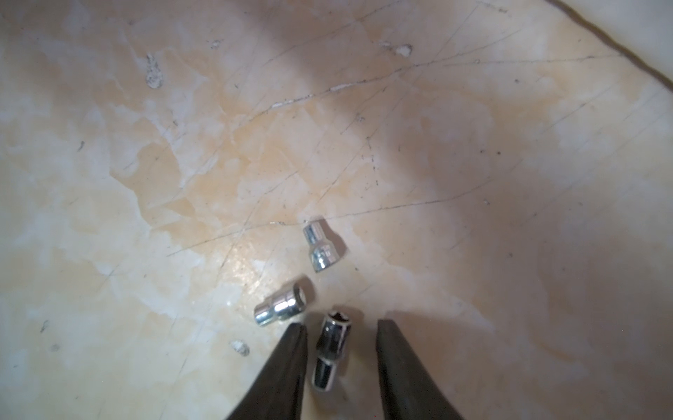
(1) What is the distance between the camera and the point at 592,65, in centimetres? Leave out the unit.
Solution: 10.4
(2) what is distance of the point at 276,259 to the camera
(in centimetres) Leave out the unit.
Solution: 10.4
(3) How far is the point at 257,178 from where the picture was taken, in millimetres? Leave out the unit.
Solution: 108
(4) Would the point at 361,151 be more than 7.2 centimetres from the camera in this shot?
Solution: yes
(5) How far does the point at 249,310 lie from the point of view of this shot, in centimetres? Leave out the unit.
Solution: 10.3
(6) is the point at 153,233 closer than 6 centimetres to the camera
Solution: no
